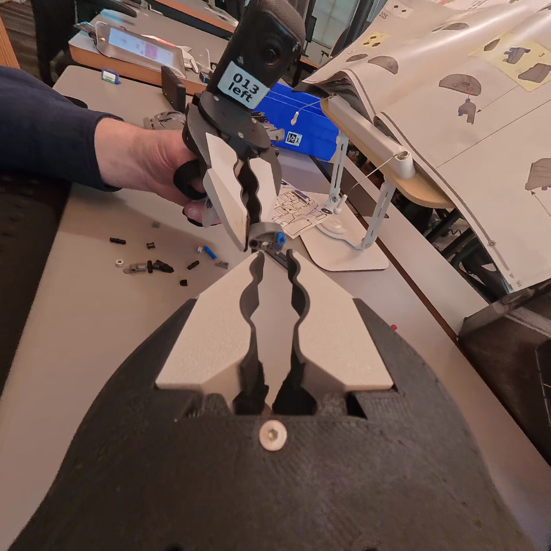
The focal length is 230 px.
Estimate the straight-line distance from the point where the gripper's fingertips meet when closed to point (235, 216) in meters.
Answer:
0.04

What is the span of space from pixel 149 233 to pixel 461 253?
1.30 meters

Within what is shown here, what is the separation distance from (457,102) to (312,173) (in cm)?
38.2

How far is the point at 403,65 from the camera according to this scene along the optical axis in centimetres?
28.5

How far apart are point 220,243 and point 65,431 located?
0.796ft

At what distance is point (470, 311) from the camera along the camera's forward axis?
420mm

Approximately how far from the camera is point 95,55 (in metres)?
0.57

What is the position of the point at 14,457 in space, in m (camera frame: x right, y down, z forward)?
(-0.171, 0.119, 0.151)

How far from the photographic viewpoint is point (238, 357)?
0.07 meters

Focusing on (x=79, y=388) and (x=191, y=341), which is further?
(x=79, y=388)

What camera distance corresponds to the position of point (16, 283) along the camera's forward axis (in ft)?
0.67

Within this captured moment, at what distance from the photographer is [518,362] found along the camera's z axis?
0.29 meters

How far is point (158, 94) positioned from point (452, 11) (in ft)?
2.13

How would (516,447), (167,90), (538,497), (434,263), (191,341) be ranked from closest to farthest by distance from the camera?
(191,341) < (538,497) < (516,447) < (434,263) < (167,90)

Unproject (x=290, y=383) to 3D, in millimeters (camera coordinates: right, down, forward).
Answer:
(15, 110, 235)

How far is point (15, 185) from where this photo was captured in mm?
266

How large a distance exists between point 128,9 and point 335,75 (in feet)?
3.83

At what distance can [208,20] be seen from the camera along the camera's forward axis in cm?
140.3

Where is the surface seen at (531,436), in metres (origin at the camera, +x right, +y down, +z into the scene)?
(0.313, 0.196, 0.282)

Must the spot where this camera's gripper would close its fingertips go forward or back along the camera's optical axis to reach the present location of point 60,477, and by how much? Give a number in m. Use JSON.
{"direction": "back", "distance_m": 0.106}

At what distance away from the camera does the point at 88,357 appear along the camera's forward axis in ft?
0.65

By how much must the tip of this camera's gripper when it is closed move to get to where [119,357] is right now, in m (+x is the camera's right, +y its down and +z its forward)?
(-0.140, 0.088, 0.054)

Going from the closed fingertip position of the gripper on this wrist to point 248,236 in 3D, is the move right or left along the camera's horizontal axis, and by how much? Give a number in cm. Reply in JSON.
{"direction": "left", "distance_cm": 2.0}

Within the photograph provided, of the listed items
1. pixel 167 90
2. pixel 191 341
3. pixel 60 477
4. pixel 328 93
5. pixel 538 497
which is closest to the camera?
pixel 60 477

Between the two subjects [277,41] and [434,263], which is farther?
[434,263]

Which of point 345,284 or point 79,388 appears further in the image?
point 345,284

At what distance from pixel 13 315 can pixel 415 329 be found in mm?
457
